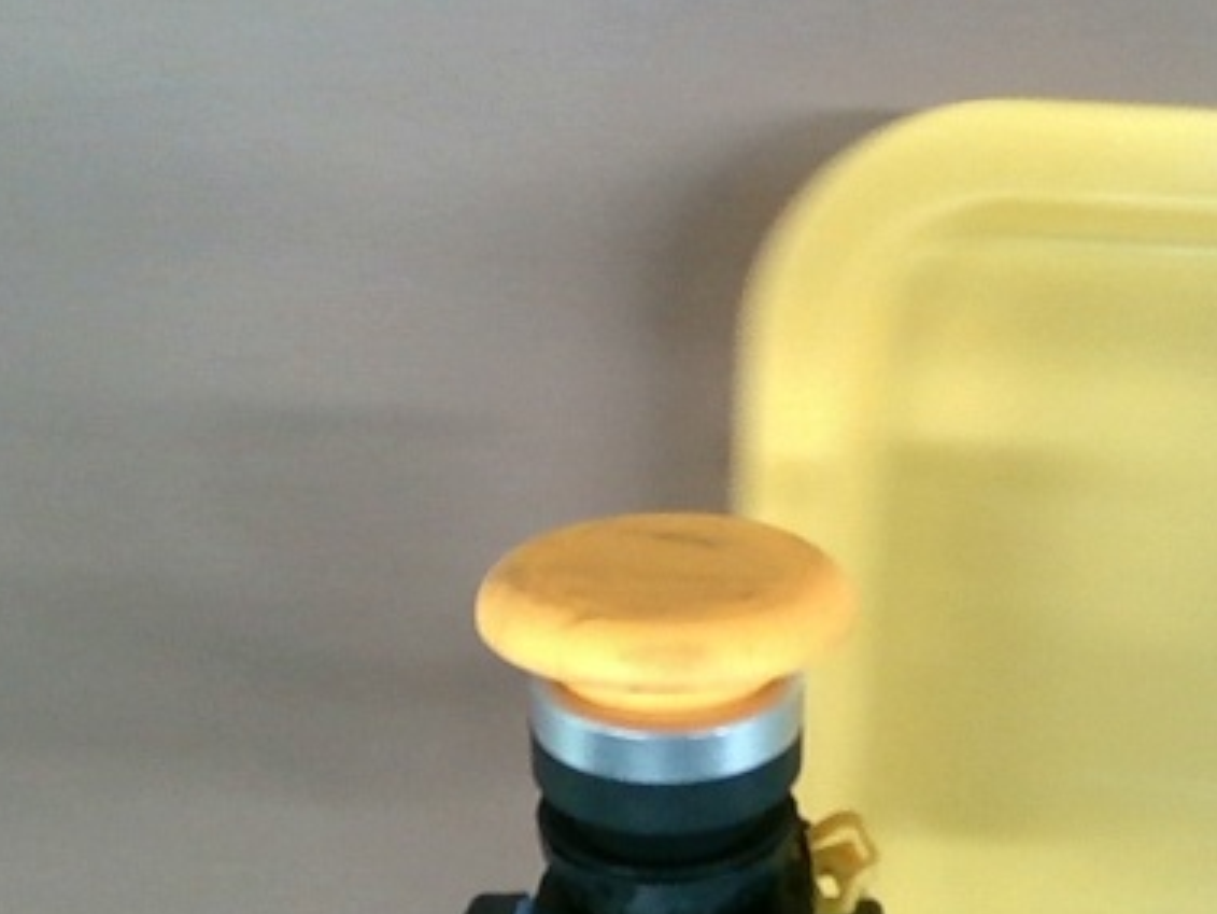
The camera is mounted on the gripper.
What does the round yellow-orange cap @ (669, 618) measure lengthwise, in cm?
End to end, the round yellow-orange cap @ (669, 618) spans about 3.7 cm.
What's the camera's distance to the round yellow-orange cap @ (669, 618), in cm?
The camera sees the round yellow-orange cap @ (669, 618) at a depth of 11.8 cm.
